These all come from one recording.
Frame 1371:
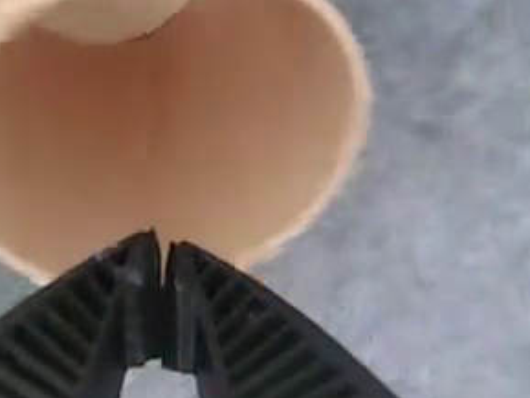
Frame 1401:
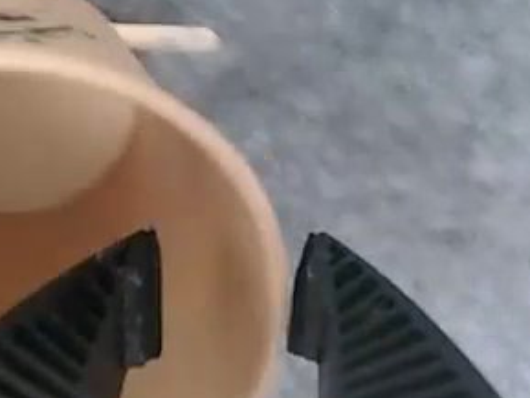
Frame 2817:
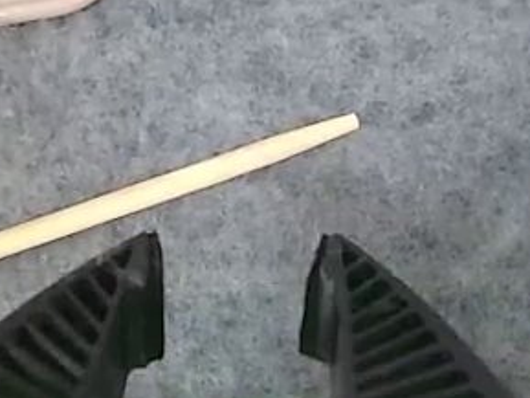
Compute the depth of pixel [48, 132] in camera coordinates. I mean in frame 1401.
18.6 cm
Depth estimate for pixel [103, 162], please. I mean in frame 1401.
19.0 cm
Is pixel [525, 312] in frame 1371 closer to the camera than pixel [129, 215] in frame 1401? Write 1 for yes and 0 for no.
0
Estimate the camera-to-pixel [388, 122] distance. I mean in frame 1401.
19.9 cm
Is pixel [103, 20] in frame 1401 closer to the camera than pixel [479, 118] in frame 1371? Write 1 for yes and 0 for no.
1
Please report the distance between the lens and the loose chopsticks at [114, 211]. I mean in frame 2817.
17.8 cm
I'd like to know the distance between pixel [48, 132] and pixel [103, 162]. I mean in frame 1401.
1.4 cm
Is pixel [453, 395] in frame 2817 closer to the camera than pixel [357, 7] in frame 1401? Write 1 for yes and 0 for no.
1
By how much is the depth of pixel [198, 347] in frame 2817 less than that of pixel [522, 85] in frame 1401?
3.0 cm
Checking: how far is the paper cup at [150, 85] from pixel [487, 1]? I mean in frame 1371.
10.2 cm
